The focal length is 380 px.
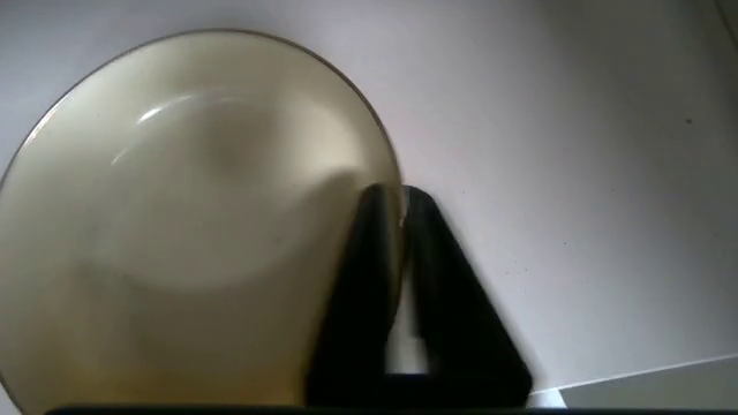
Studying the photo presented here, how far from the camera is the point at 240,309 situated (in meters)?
0.174

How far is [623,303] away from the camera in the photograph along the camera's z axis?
0.508ft

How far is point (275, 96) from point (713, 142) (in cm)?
20.3

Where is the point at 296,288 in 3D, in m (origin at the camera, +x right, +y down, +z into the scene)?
(-0.032, 0.037, 0.171)

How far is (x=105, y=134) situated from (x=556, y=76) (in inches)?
8.66

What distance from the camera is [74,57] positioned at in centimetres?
20.5

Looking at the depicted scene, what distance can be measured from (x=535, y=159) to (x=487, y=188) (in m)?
0.027

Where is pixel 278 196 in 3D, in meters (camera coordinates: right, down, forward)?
(-0.043, -0.005, 0.181)

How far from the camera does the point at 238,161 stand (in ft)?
0.607

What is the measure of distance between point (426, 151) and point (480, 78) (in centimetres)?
4.7

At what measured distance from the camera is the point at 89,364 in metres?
0.160

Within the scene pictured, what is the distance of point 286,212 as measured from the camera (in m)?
0.180

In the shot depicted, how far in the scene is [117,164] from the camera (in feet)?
0.610

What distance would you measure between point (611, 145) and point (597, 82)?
0.109 ft

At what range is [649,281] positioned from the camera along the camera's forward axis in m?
0.156

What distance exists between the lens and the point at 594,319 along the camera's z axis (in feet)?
0.505

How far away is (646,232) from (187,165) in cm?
21.3

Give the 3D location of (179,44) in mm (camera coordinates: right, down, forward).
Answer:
(-85, -73, 169)
